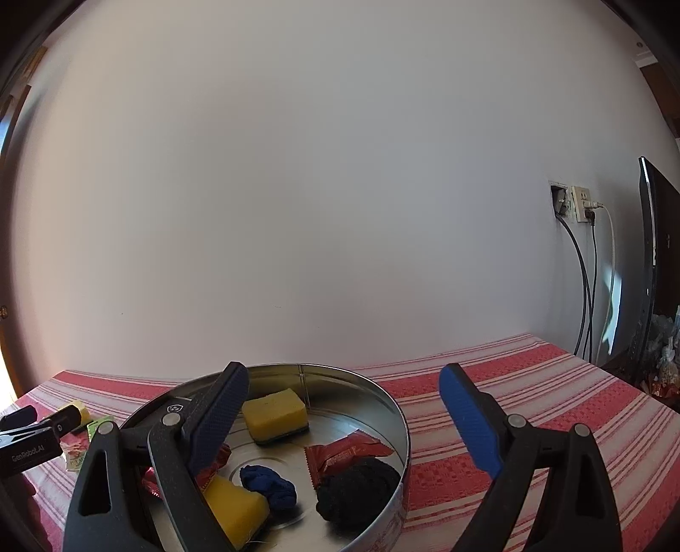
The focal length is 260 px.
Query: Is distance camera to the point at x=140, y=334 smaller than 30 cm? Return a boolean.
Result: false
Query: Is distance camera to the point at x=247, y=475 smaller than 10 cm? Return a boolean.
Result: false
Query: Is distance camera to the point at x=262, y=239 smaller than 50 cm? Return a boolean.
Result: true
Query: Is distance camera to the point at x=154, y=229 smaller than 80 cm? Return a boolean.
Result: true
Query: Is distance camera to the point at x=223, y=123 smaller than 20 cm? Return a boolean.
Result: false
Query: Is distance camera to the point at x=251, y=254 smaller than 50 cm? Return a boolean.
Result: true
